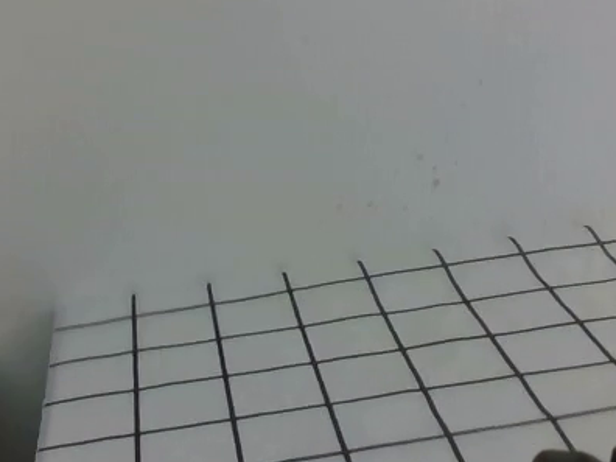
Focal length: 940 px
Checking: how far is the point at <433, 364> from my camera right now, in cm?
51.0 cm.
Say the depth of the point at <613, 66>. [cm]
60.6 cm.
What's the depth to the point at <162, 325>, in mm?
571 mm.
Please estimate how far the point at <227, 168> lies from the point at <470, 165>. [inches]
6.1 in.
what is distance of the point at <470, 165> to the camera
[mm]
616 mm.
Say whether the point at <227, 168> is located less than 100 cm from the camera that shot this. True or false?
True.
